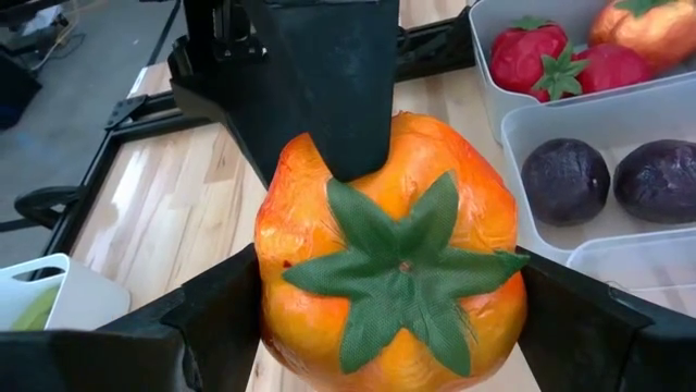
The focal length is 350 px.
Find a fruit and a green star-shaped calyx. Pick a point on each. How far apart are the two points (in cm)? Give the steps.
Fruit: at (365, 338), depth ~ 7.1 cm
Green star-shaped calyx: at (405, 277), depth ~ 7.2 cm
Gap across the image ~ 1.4 cm
Depth gap = 7.2 - 7.1 = 0.1 cm
Total distance = sqrt(gap across the image**2 + depth gap**2) = sqrt(1.4**2 + 0.1**2) = 1.4 cm
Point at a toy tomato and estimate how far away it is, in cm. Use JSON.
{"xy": [648, 26], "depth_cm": 28.6}
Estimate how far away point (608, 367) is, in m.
0.063
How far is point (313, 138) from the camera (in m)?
0.074
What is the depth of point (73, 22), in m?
3.567
